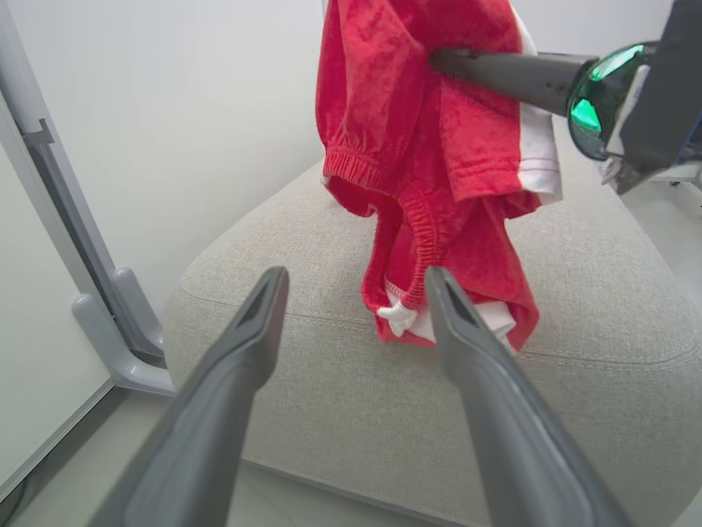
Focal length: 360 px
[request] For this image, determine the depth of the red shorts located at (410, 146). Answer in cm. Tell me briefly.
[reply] About 20.2 centimeters.
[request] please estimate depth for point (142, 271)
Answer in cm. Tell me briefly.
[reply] 69.6 centimeters or so.
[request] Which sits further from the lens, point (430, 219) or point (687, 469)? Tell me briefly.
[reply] Point (687, 469).
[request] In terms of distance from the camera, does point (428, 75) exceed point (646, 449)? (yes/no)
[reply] no
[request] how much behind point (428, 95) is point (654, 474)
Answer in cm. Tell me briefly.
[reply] The gap is 5.6 centimeters.
